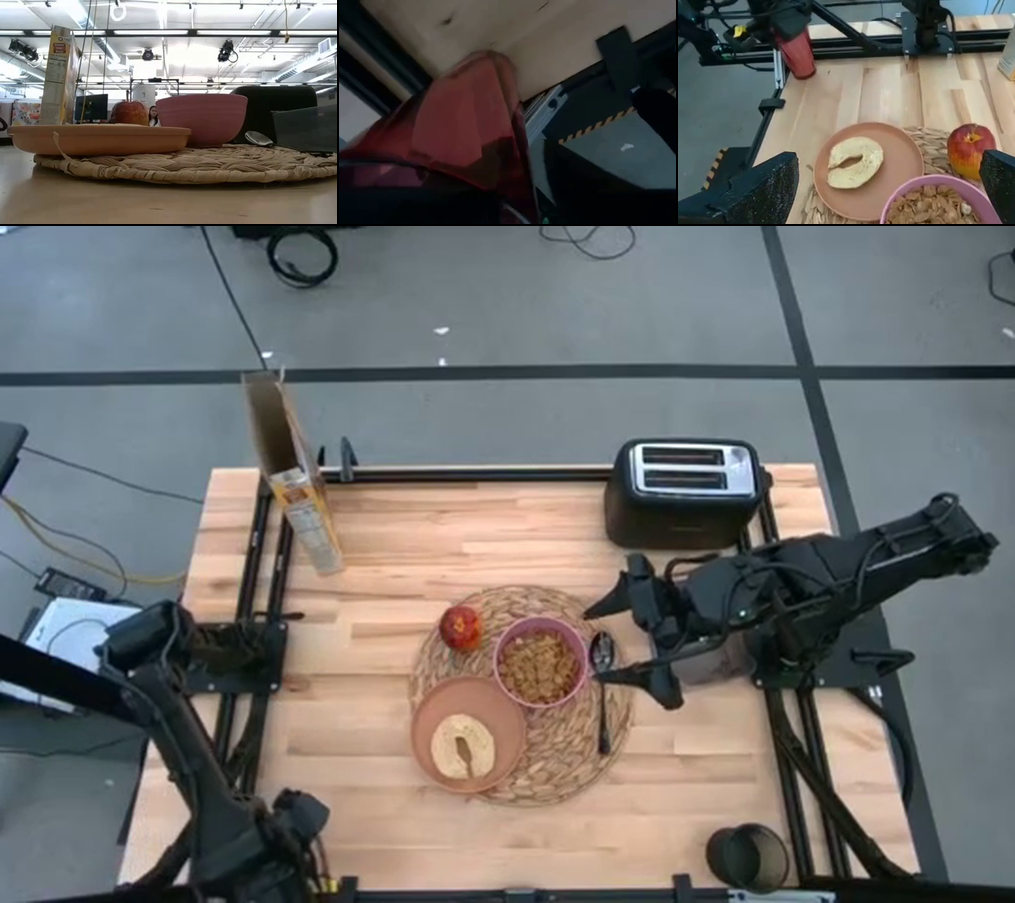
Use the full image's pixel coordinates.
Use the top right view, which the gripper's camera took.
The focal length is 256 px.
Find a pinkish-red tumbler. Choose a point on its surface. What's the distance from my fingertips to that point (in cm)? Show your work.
Where the fingertips would meet: at (893, 156), depth ~ 10.9 cm
Pinkish-red tumbler: at (798, 54), depth ~ 59.7 cm
Forward = object depth - fingertip depth = 59.7 - 10.9 = 48.8 cm
Right of the fingertips ~ -17.4 cm
Down from the fingertips ~ -15.6 cm
Total distance = sqrt(forward**2 + right**2 + down**2) = sqrt(48.8**2 + (-17.4)**2 + (-15.6)**2) = 54.1 cm
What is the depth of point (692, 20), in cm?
60.7
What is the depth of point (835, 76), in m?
0.651
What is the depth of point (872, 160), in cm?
43.2
